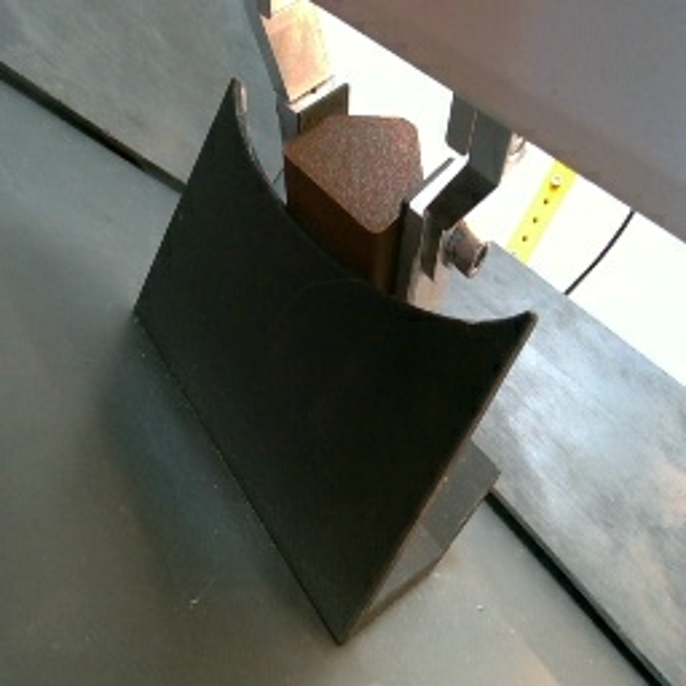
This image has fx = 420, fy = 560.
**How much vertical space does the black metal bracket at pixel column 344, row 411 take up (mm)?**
66 mm.

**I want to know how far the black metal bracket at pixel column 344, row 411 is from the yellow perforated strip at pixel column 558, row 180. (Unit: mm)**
476 mm.

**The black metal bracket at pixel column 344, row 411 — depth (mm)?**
110 mm.

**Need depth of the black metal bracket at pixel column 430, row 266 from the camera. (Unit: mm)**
109 mm.

